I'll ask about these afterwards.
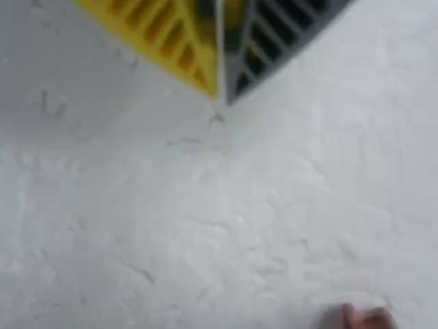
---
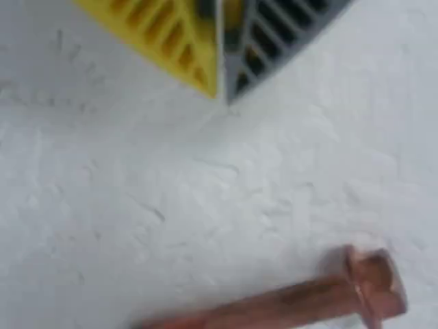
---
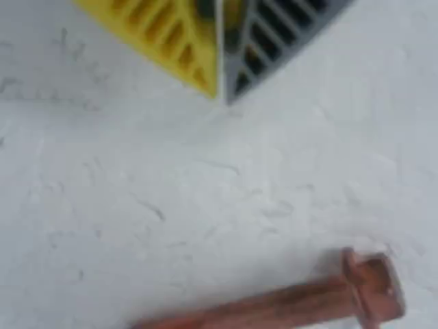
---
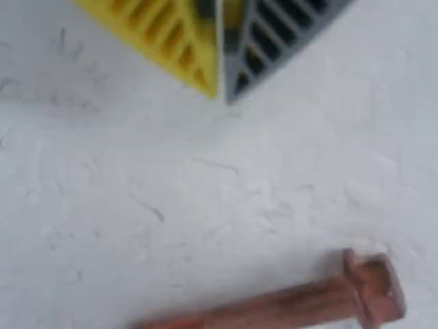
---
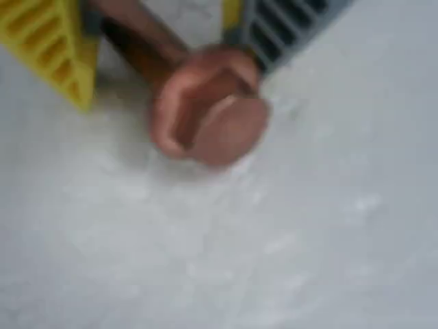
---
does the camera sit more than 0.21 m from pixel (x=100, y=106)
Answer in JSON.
{"answer": false}
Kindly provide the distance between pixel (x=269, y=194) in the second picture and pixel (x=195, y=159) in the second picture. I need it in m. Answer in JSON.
{"answer_m": 0.039}
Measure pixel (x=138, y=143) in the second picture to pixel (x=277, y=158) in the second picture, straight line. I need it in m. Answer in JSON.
{"answer_m": 0.066}
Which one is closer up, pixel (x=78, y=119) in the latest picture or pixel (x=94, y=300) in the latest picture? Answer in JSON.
{"answer": "pixel (x=78, y=119) in the latest picture"}
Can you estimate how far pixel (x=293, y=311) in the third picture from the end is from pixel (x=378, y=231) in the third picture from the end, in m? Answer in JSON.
{"answer_m": 0.056}
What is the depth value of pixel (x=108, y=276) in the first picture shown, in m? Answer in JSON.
{"answer_m": 0.146}
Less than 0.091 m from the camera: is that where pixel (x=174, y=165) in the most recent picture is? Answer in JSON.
{"answer": false}
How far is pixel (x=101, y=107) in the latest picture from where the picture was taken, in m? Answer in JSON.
{"answer_m": 0.114}
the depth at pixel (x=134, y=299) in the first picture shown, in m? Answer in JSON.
{"answer_m": 0.144}
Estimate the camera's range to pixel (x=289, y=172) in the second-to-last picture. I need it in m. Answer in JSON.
{"answer_m": 0.152}
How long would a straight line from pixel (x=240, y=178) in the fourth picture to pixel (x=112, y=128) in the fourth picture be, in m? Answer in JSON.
{"answer_m": 0.067}
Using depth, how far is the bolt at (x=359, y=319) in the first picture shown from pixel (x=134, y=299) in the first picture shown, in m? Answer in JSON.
{"answer_m": 0.104}
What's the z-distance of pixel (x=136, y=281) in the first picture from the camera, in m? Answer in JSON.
{"answer_m": 0.146}
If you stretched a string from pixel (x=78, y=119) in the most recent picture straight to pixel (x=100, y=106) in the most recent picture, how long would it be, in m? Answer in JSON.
{"answer_m": 0.010}
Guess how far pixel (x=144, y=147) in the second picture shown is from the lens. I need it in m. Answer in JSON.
{"answer_m": 0.147}
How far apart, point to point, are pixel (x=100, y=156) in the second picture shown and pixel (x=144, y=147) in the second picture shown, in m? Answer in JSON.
{"answer_m": 0.022}
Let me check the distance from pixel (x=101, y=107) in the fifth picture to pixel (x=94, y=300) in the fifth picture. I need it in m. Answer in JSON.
{"answer_m": 0.095}
